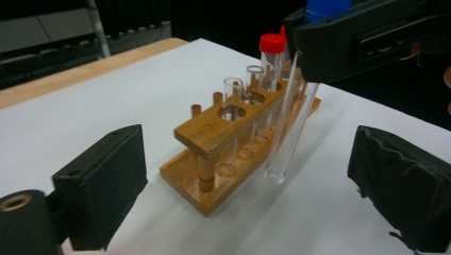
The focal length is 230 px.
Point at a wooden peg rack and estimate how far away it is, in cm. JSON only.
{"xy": [207, 133], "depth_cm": 16.8}
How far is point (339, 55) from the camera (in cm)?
8.5
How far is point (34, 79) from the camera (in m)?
1.50
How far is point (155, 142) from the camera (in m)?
0.28
